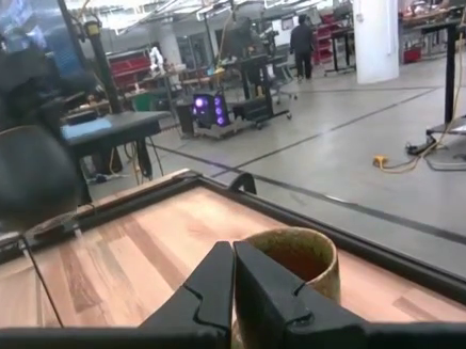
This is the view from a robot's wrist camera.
Distance from the claw tips to the olive mug located at (x=298, y=256) is estimated at 0.258 m.
